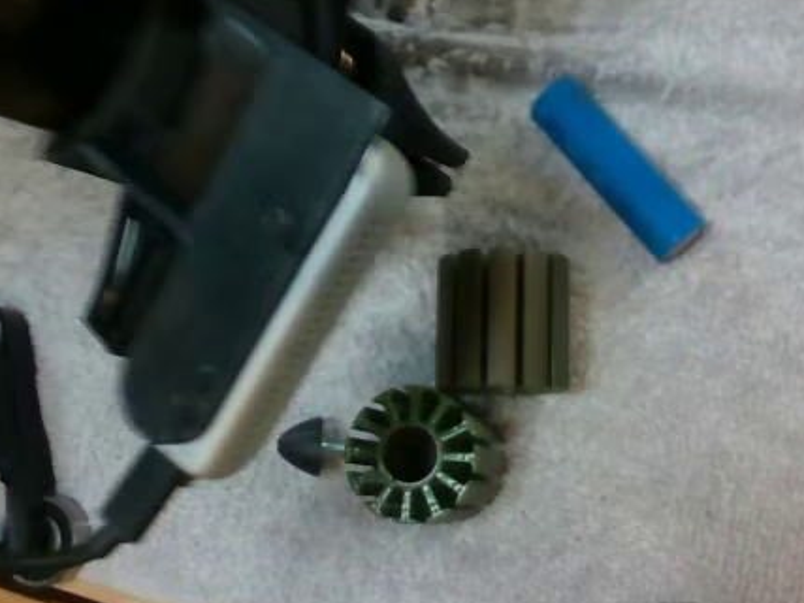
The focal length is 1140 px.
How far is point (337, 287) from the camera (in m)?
0.23
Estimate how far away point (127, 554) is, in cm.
39.7
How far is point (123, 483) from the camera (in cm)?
24.8
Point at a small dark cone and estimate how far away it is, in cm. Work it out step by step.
Location: (302, 447)
Opposite edges: (300, 423), (300, 470)
Apparent size = 470 − 423 = 47 px
Actual size ≈ 1.5 cm
Depth = focal length × actual size / apparent size = 1140 × 1.5 / 47 = 36.4 cm
